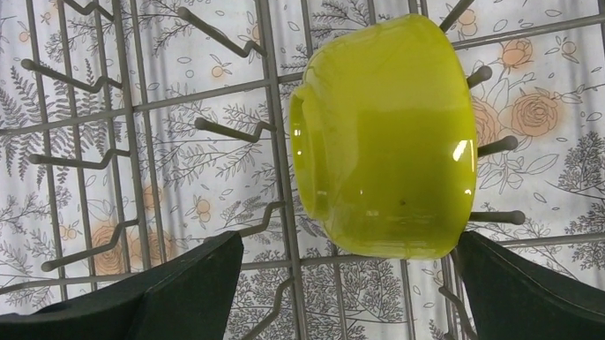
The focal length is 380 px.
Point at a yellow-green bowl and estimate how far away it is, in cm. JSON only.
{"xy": [383, 123], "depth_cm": 12.6}
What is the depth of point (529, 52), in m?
0.230
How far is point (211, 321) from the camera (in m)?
0.115
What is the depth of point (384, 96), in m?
0.127
